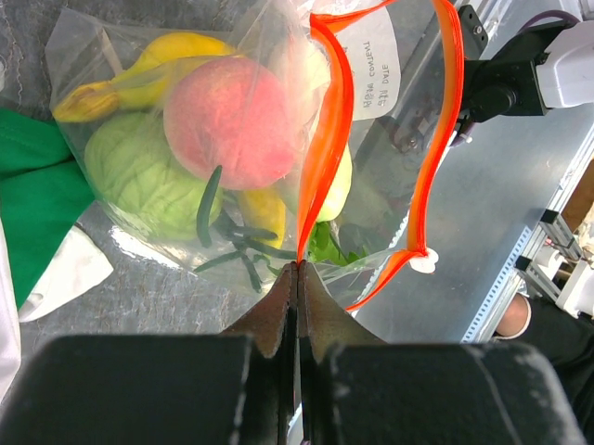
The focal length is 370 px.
Can you estimate how long the round green vegetable near (x=153, y=197) is? Reply in plain English.
About 9.2 cm, I think.
Between the bag near (x=207, y=136) and the round green vegetable near (x=153, y=197), how far is it? Reply in plain English.
Approximately 5.5 cm.
